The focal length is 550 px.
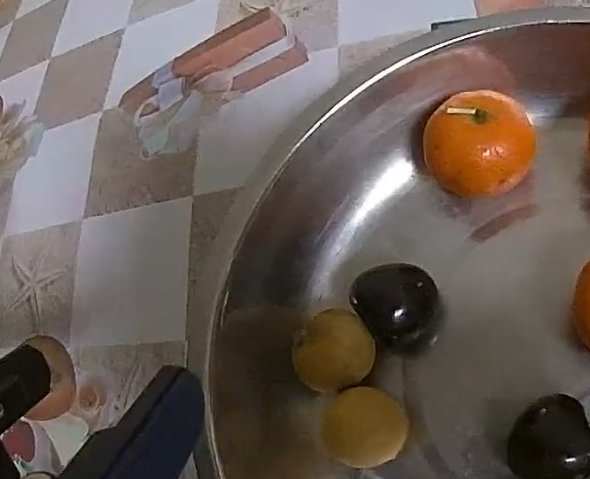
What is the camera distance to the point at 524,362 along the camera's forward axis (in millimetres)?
157

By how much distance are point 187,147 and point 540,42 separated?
0.512 ft

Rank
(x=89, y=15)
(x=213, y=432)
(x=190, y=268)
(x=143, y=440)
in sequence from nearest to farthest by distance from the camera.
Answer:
(x=143, y=440), (x=213, y=432), (x=190, y=268), (x=89, y=15)

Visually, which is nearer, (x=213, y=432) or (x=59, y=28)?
(x=213, y=432)

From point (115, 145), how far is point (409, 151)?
152 millimetres

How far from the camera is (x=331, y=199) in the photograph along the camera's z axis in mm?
189

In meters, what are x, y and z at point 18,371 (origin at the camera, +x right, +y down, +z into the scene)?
(-0.093, 0.043, 0.159)

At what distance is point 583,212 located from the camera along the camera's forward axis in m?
0.17

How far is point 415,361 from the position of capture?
0.560ft

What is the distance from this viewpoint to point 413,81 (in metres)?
0.18

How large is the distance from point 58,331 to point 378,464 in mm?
163

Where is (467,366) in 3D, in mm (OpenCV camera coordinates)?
(54, 41, 164)

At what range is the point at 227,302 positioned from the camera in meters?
0.17

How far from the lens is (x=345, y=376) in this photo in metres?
0.16

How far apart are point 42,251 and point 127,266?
6.3 cm

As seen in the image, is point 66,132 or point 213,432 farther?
point 66,132

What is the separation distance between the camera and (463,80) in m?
0.18

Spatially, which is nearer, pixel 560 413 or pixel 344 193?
pixel 560 413

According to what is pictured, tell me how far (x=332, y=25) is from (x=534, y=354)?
0.17m

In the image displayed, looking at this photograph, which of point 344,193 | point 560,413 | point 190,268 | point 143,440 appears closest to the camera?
point 143,440

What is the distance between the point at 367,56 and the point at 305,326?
0.12 meters

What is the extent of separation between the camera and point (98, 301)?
23.2cm

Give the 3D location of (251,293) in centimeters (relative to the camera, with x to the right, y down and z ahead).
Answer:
(-1.5, 1.8, 17.7)
